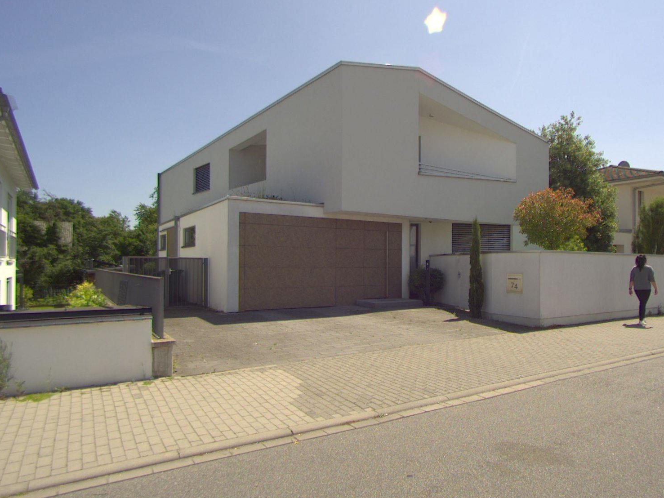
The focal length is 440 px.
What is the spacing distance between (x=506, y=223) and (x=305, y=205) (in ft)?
26.4

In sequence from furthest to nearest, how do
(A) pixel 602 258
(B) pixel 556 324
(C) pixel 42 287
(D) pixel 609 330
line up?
(C) pixel 42 287, (A) pixel 602 258, (B) pixel 556 324, (D) pixel 609 330

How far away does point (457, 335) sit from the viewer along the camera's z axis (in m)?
8.83

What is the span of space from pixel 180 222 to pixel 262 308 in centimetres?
589

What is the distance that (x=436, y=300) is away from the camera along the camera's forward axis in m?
14.5

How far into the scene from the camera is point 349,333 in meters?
8.80

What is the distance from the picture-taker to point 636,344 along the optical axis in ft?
25.7

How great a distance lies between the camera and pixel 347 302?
13.1 metres

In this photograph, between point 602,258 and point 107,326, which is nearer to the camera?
point 107,326

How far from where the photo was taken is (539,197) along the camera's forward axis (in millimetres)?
13220

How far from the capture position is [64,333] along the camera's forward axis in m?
5.43

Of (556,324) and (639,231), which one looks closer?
(556,324)

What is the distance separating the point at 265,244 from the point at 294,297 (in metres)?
1.68

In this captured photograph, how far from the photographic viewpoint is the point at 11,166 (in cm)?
1412

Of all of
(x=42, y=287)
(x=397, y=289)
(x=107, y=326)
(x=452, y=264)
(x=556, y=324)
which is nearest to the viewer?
(x=107, y=326)

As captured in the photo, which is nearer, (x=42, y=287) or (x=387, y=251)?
(x=387, y=251)

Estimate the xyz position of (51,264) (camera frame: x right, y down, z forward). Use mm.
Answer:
(-22378, 1161, 36504)

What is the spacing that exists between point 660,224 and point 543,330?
786 centimetres

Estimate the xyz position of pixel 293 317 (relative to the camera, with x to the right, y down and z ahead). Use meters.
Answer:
(-0.91, 1.58, 10.56)

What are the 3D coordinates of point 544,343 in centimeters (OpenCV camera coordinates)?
(395, 169, 800)

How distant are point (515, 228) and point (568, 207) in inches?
133

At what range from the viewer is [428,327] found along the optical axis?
30.9 ft

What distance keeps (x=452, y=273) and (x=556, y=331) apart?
14.8 ft
